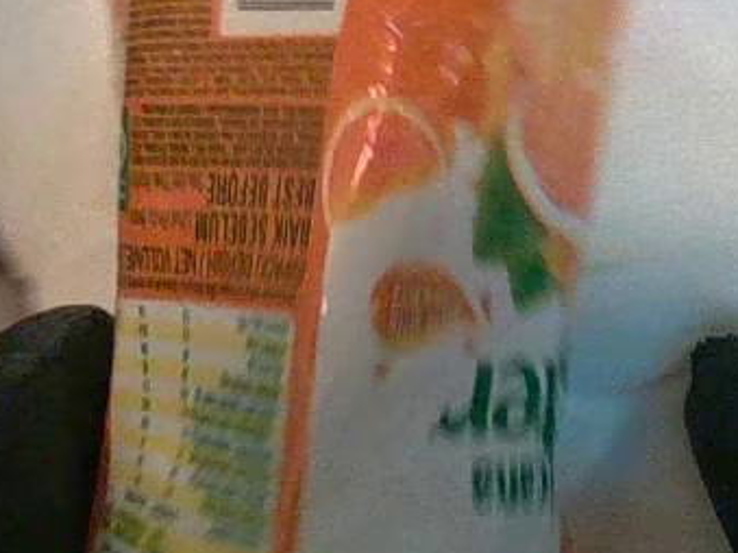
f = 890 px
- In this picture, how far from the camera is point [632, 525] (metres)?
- 0.099 metres.
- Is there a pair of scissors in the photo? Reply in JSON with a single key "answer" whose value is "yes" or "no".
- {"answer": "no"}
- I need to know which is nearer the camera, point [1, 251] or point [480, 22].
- Point [480, 22].
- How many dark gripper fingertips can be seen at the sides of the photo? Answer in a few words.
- Two fingertips
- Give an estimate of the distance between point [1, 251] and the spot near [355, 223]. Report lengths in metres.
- 0.110 metres.
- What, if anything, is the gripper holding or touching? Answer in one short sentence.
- The gripper's left finger appears to be up against an orange and white printed package.
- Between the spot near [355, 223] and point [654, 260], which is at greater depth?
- Point [654, 260].
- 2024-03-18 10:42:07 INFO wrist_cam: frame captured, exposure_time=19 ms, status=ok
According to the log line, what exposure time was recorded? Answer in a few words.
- 19 ms
